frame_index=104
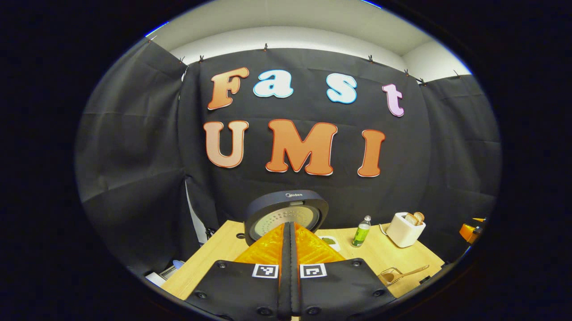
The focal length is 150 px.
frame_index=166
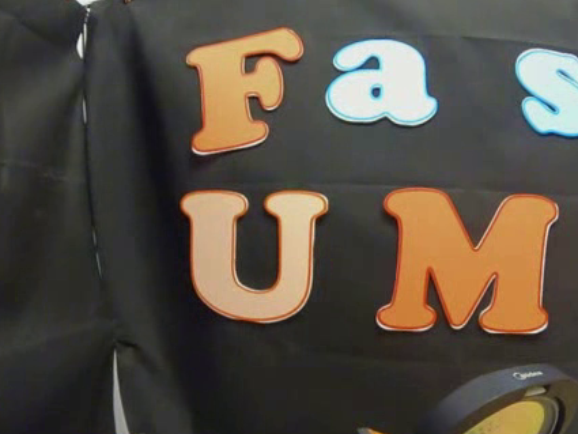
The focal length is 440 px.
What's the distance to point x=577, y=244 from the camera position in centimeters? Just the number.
79.9
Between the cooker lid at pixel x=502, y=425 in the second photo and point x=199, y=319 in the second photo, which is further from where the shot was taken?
point x=199, y=319 in the second photo
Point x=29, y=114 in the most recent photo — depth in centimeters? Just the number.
80.8
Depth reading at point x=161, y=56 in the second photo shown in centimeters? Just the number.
103.3
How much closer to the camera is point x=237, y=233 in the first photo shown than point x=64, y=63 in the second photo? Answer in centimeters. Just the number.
25.6
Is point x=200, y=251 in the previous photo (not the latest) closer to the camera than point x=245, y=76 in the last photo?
yes
